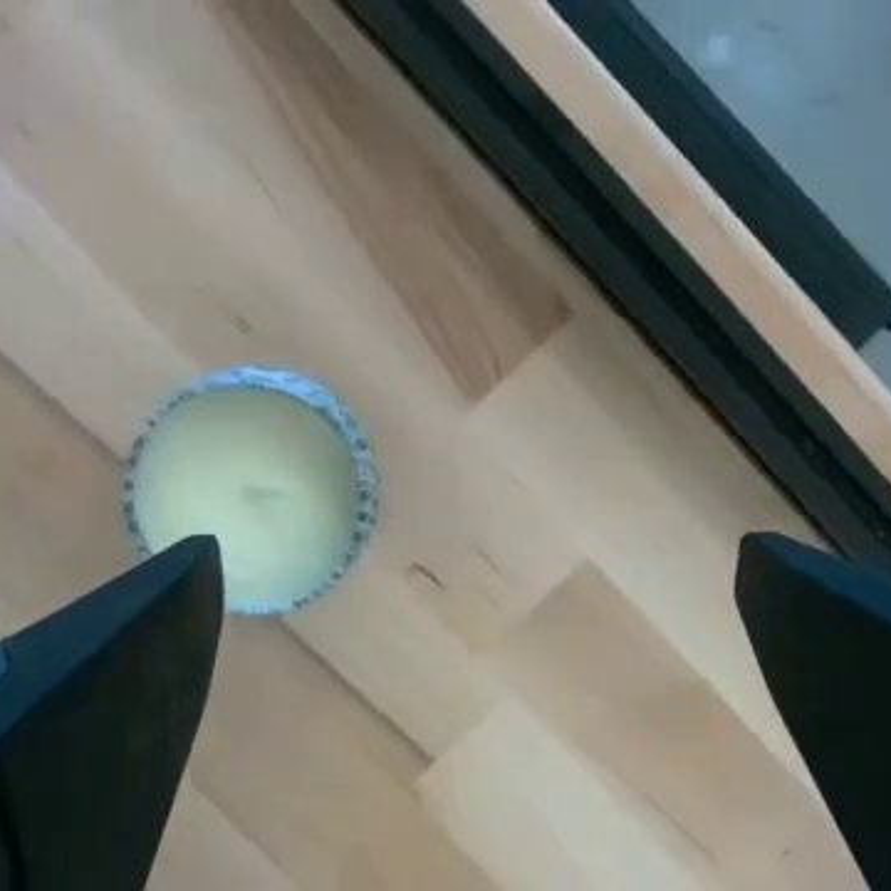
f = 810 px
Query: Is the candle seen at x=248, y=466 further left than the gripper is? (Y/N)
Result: Y.
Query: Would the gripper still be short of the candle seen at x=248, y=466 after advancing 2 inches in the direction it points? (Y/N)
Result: Y.
